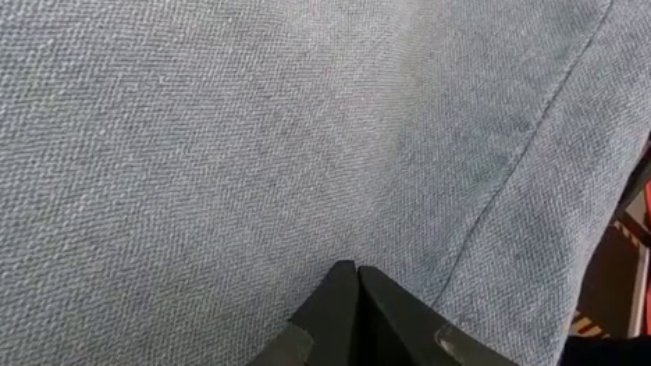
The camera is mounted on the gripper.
the spot at (x=415, y=269) observed depth ... 12.3cm
camera-to-spot at (x=502, y=0) distance ... 16.0cm
the spot at (x=475, y=46) range from camera ... 15.4cm
